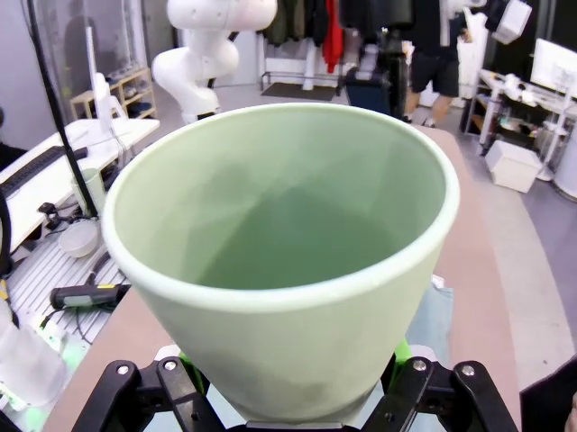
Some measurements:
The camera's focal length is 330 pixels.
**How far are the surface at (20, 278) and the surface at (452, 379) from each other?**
95.9 cm

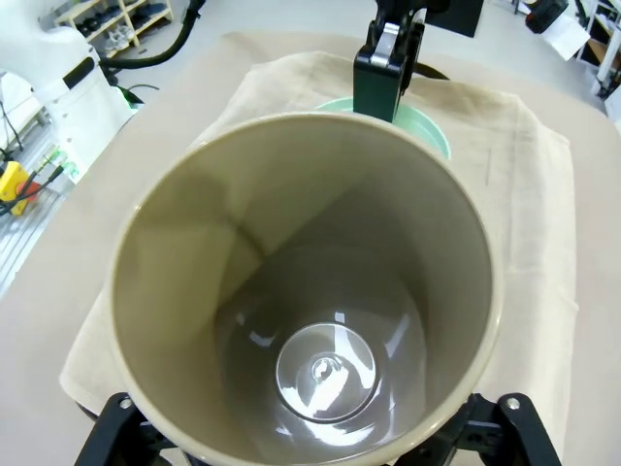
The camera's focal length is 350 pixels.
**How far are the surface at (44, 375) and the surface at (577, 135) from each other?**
59.2 cm

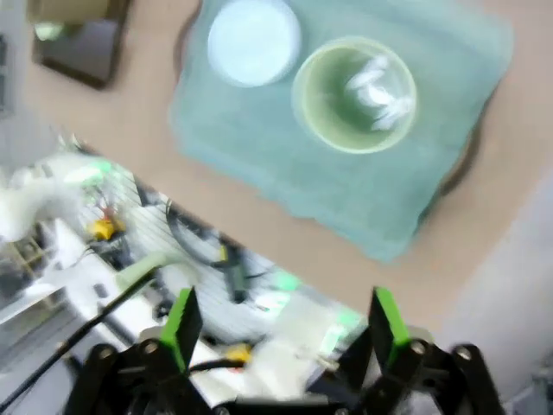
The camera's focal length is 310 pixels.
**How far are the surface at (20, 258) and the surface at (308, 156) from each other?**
329.1 cm

